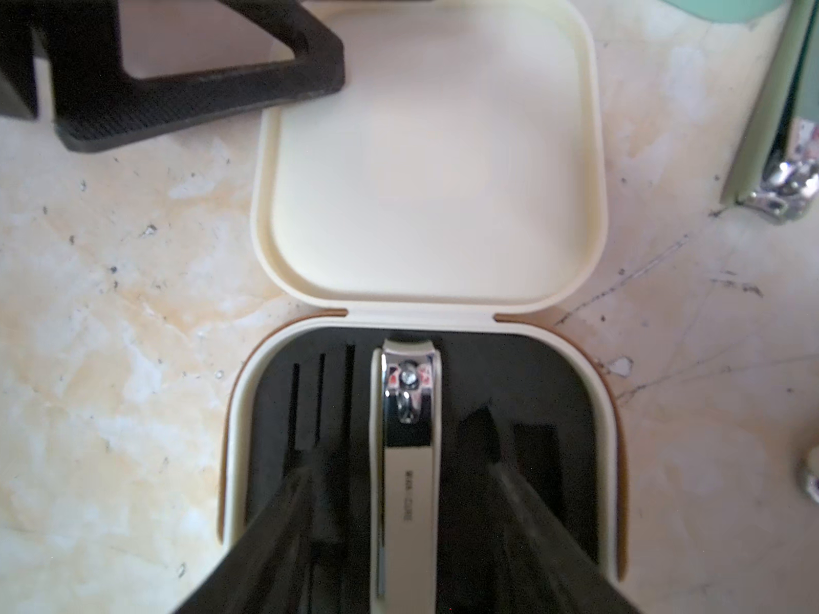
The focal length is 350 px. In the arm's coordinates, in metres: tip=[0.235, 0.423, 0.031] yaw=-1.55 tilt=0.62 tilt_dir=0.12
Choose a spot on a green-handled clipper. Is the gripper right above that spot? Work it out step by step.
Green-handled clipper: at (784, 158)
Going straight down, the gripper lands at: (394, 500)
Offset right in the image: about 0.115 m
Offset up in the image: about 0.093 m
Image right, in the arm's axes = (cos(yaw), sin(yaw)) = (cos(-1.55), sin(-1.55)) = (0.021, -1.000)
Image up, in the arm's axes = (-sin(yaw), cos(yaw)) = (1.000, 0.021)
Move = offset right * image right + offset up * image up = 0.115 * (0.021, -1.000) + 0.093 * (1.000, 0.021) = (0.095, -0.113) m
Goal = tip + move = (0.235, 0.423) + (0.095, -0.113) = (0.330, 0.310) m
Distance to move = sqrt(0.095^2 + (-0.113)^2) = 0.148 m
Lined up (within 0.02 m)? 0.148 >= 0.02, so no
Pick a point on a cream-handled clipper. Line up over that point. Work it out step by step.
Cream-handled clipper: at (406, 389)
Going straight down, the gripper lands at: (394, 500)
Offset right in the image: about 0.003 m
Offset up in the image: about 0.028 m
Image right, in the arm's axes = (cos(yaw), sin(yaw)) = (cos(-1.55), sin(-1.55)) = (0.021, -1.000)
Image up, in the arm's axes = (-sin(yaw), cos(yaw)) = (1.000, 0.021)
Move = offset right * image right + offset up * image up = 0.003 * (0.021, -1.000) + 0.028 * (1.000, 0.021) = (0.028, -0.002) m
Goal = tip + move = (0.235, 0.423) + (0.028, -0.002) = (0.263, 0.421) m
Distance to move = sqrt(0.028^2 + (-0.002)^2) = 0.028 m
Lined up before the move (within 0.02 m)? 0.028 >= 0.02, so no
